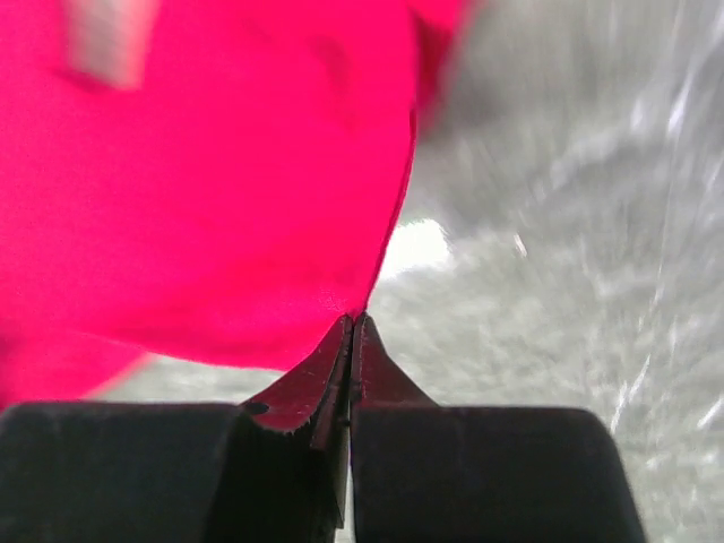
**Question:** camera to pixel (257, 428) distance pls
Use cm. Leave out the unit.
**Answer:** 3.9

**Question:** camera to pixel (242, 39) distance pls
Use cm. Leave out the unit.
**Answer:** 22.7

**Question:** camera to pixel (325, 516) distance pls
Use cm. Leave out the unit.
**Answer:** 7.0

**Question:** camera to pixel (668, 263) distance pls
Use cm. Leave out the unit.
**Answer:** 22.9

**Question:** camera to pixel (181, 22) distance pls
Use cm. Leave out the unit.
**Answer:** 23.5

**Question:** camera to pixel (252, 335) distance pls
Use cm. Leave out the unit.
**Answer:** 30.6

